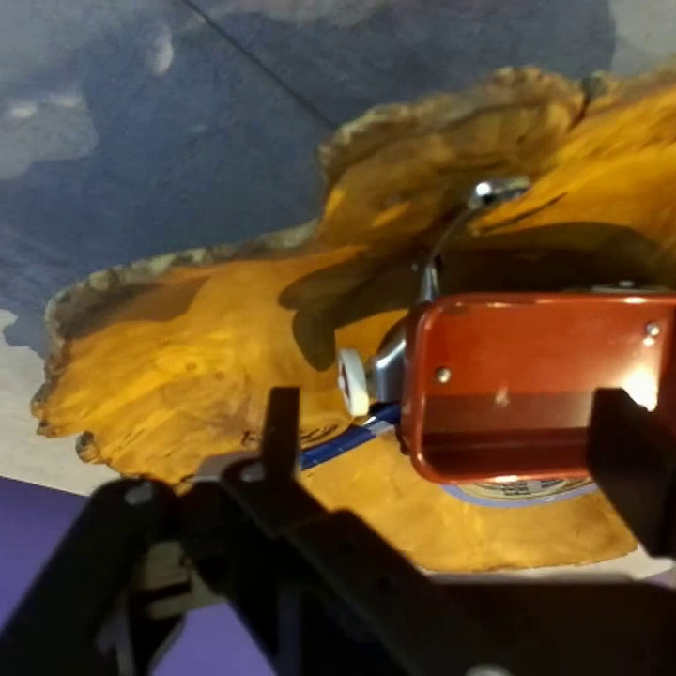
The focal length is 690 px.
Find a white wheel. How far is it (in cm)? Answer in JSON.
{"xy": [354, 382], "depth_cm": 19.4}
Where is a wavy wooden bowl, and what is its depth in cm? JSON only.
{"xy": [184, 347], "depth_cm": 19.5}
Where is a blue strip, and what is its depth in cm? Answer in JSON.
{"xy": [334, 452], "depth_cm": 22.8}
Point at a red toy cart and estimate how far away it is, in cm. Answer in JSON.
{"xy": [541, 347], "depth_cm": 18.9}
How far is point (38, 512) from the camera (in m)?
0.323
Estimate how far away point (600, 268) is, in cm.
20.0
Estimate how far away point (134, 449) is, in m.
0.210
